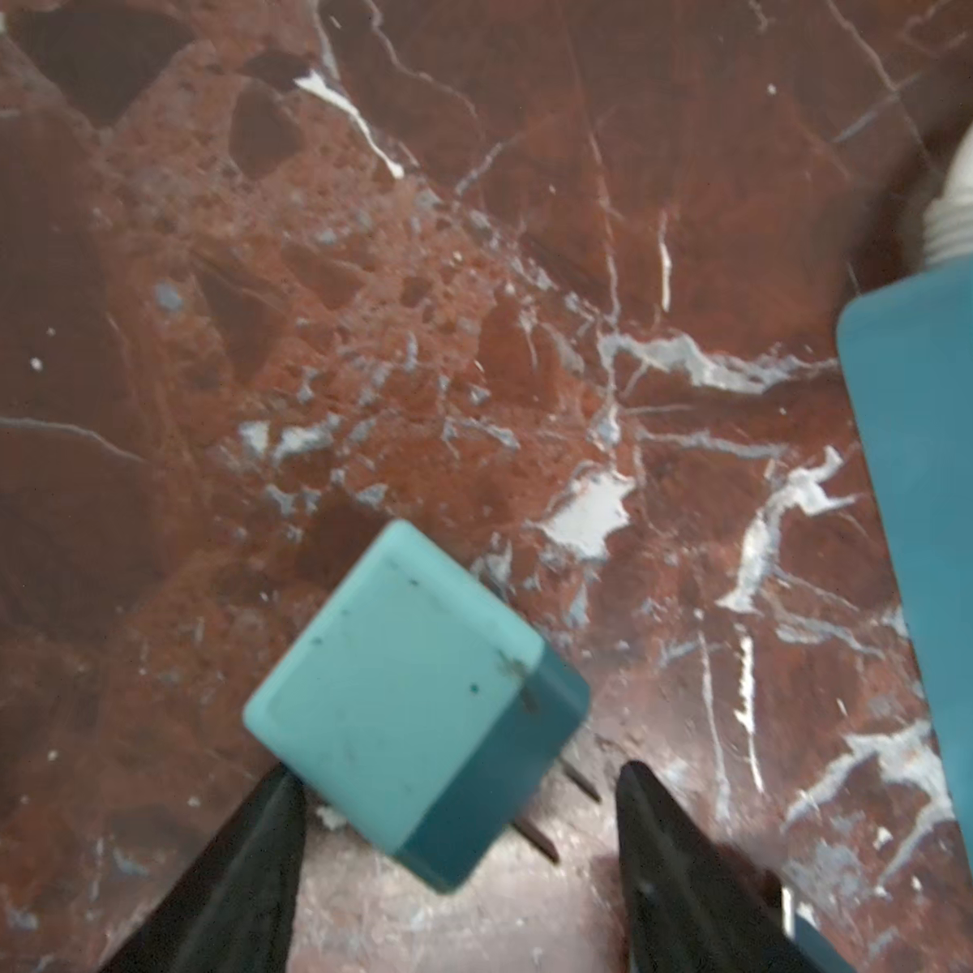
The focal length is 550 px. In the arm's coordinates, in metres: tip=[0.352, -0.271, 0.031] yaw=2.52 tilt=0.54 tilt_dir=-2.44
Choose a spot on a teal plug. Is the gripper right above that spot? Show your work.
Teal plug: pixel (414, 700)
Spot straight below the gripper: (460, 791)
Gap right in the image ~ -0.009 m
Gap up in the image ~ 0.017 m
Image right, in the arm's axes = (cos(yaw), sin(yaw)) = (cos(2.52), sin(2.52)) = (-0.813, 0.582)
Image up, in the arm's axes = (-sin(yaw), cos(yaw)) = (-0.582, -0.813)
Move = gap right * image right + gap up * image up = -0.009 * (-0.813, 0.582) + 0.017 * (-0.582, -0.813) = (-0.003, -0.019) m
Goal = tip + move = (0.352, -0.271) + (-0.003, -0.019) = (0.349, -0.290) m
Distance to move = sqrt((-0.003)**2 + (-0.019)**2) = 0.019 m
Lined up (within 0.02 m)? 0.019 < 0.02, so yes
